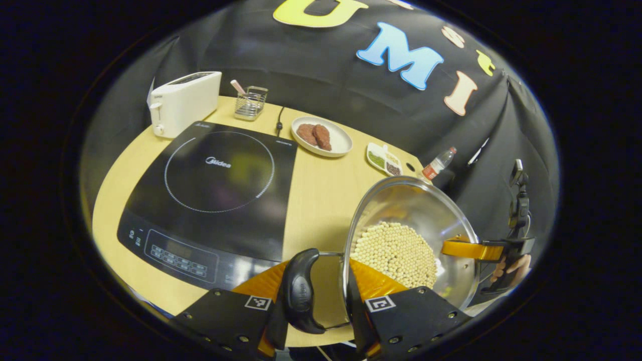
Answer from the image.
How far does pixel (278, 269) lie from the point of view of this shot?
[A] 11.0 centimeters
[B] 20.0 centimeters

A

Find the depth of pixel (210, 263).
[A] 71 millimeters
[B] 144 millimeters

B

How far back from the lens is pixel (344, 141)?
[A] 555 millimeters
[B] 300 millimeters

A

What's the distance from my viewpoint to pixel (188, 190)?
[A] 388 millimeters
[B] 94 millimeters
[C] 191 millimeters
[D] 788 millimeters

C

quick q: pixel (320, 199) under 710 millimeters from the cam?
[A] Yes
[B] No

A

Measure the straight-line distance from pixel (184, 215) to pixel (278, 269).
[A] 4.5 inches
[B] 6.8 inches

B

